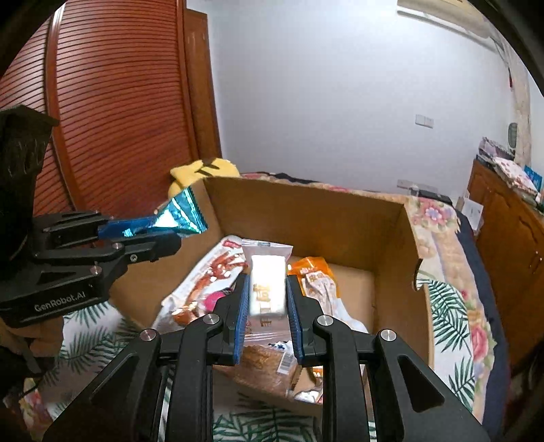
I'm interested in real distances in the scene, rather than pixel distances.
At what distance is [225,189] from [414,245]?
0.893 feet

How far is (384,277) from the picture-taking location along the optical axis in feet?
0.783

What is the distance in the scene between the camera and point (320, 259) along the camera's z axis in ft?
1.023

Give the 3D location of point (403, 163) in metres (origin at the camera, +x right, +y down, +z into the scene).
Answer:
(1.208, -0.549, 1.504)

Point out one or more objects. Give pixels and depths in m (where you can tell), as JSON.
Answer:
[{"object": "orange pack", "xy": [313, 275], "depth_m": 0.275}, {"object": "clear-wrapped white snack", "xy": [267, 282]}]

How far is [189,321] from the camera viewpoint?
0.224m

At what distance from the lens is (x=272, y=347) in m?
0.195

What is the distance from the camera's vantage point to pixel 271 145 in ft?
6.329

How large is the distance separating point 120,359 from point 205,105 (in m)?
2.087

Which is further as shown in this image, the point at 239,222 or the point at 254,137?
the point at 254,137

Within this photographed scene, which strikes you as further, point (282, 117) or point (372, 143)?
point (282, 117)

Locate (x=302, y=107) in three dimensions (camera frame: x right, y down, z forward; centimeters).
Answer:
(31.7, -102.2, 159.7)

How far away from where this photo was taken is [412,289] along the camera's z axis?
0.471 feet

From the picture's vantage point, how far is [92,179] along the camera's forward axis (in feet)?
1.846

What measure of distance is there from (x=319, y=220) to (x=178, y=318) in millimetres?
229

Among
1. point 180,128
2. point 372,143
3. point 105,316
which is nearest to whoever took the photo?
point 105,316

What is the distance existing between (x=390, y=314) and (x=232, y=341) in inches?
7.20

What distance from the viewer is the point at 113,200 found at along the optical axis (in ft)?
2.214
